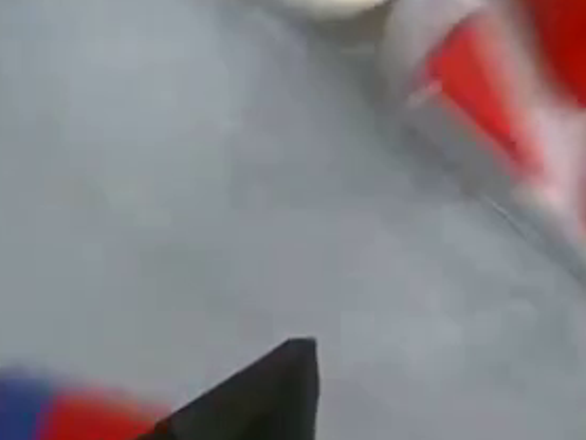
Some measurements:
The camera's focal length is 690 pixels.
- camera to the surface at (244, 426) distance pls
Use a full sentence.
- The camera is separated from the surface at (244, 426) by 74 mm.
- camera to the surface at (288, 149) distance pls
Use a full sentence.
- The camera is separated from the surface at (288, 149) by 265 mm.
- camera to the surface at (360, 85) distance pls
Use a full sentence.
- The camera is separated from the surface at (360, 85) by 259 mm.
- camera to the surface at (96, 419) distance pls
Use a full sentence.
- The camera is separated from the surface at (96, 419) by 281 mm.
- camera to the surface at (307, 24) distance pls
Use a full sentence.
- The camera is separated from the surface at (307, 24) by 257 mm.
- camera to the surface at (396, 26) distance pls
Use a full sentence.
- The camera is separated from the surface at (396, 26) by 254 mm.
